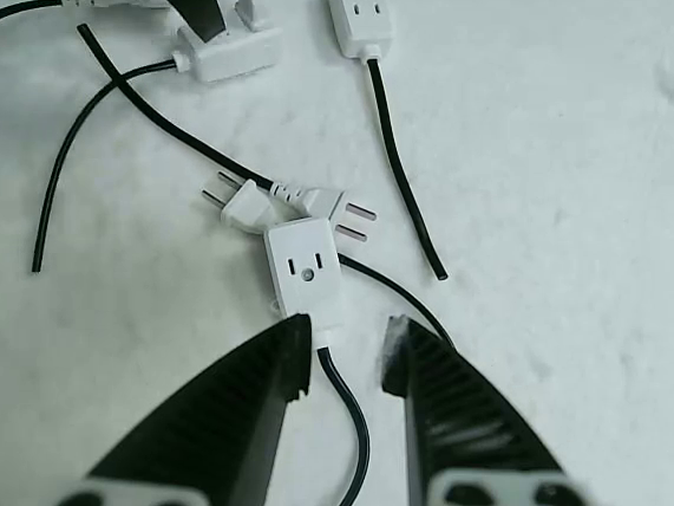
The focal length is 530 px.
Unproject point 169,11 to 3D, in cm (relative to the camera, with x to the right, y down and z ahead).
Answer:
(-9.4, -13.5, 30.2)

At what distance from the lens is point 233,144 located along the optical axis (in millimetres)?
276

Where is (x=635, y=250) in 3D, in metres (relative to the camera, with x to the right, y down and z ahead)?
(0.158, -0.002, 0.279)

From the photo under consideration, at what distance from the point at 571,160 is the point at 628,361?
11.2 cm

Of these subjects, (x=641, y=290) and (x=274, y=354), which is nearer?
(x=274, y=354)

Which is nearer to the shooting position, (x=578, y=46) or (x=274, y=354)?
(x=274, y=354)

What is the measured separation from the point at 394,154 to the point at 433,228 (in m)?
0.04

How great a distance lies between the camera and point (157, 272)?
24.8cm

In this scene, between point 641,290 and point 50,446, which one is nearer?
point 50,446

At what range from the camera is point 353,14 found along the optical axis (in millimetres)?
289

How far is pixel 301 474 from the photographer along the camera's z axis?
0.738ft

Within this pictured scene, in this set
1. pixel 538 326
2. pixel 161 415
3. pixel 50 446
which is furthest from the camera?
pixel 538 326

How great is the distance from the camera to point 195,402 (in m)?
0.10

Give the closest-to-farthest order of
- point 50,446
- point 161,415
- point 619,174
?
point 161,415, point 50,446, point 619,174

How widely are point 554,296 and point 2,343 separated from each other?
25.4 centimetres

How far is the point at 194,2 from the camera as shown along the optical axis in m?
0.21

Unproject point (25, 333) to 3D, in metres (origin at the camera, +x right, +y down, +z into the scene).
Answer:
(-0.134, 0.035, 0.233)

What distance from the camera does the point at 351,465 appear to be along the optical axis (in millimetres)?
228

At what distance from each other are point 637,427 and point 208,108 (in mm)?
264

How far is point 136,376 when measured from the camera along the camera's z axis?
0.23 m

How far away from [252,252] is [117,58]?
0.13m

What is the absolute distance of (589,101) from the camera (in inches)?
12.23

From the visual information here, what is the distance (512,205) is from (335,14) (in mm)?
145
